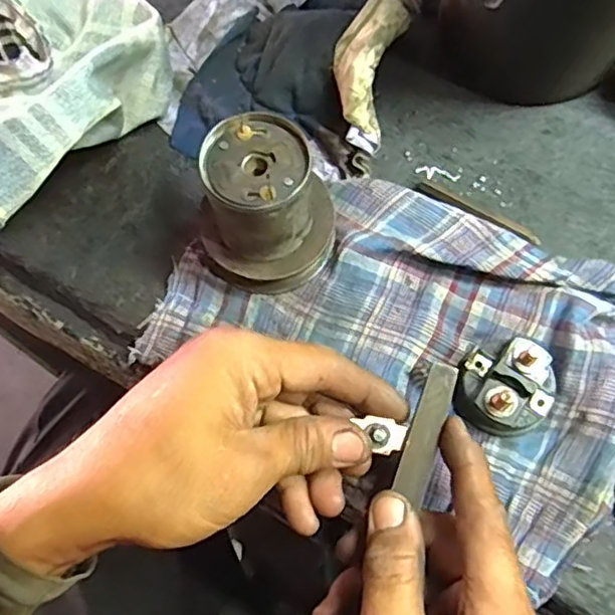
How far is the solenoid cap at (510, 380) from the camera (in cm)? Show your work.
Endpoints: (454, 389), (556, 389)
Actual span ~ 5.0 cm
Apparent span = 556 - 454 = 102 px
Focal length ~ 620 px
Depth = focal length * actual span / apparent span = 620 * 5.0 / 102 = 30.4 cm
